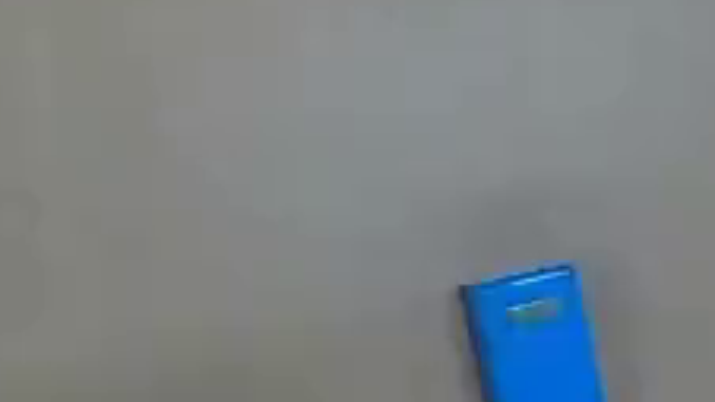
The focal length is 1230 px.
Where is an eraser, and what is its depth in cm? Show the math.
Location: (539, 381)
Edges: (481, 395), (601, 368)
Apparent span = √((601 − 481)² + (395 − 368)²) = 123 px
True span ≈ 6.0 cm
Depth = focal length × true span ÷ apparent span = 1230 × 6.0 ÷ 123 = 60.0 cm
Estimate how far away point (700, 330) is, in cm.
62.8
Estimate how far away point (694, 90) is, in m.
0.622
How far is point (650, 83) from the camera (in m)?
0.622
